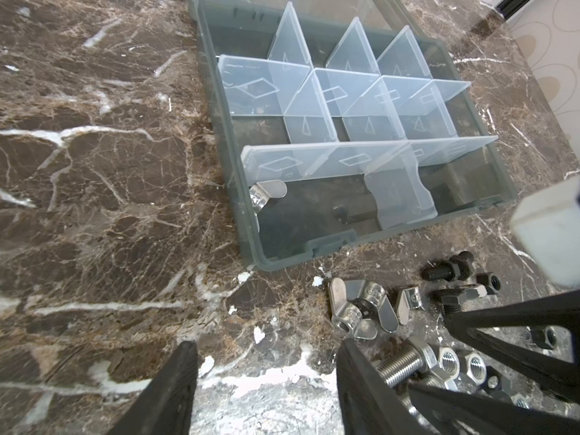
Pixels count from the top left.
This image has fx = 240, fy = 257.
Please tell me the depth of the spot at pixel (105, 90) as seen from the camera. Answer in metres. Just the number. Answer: 0.173
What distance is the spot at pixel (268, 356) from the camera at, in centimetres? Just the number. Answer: 17.3
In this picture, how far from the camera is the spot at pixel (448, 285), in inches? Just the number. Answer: 10.7
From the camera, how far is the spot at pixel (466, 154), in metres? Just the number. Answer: 0.313
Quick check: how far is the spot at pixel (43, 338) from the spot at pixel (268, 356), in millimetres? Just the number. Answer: 135
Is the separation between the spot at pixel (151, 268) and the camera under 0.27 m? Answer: Yes.
